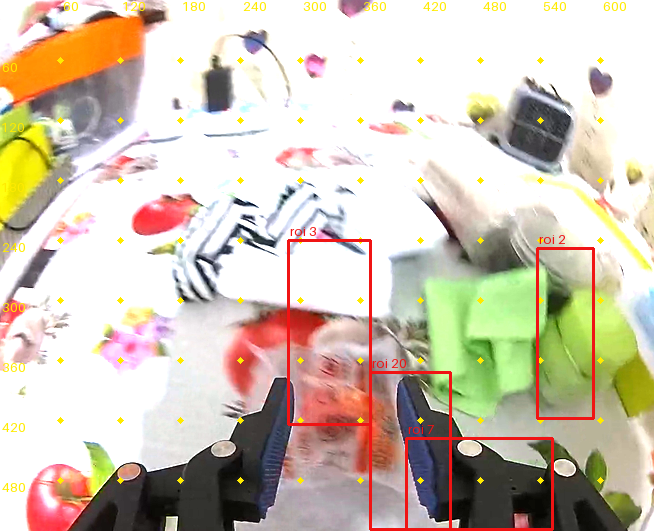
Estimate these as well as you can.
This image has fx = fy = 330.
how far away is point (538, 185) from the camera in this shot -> 12.8 inches
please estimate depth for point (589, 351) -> 4.5 inches
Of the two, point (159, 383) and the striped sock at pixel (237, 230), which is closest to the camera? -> point (159, 383)
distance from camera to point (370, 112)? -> 20.5 inches
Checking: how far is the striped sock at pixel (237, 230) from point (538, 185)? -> 13.5 inches
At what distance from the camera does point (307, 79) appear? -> 19.6 inches
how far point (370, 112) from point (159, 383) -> 20.5 inches
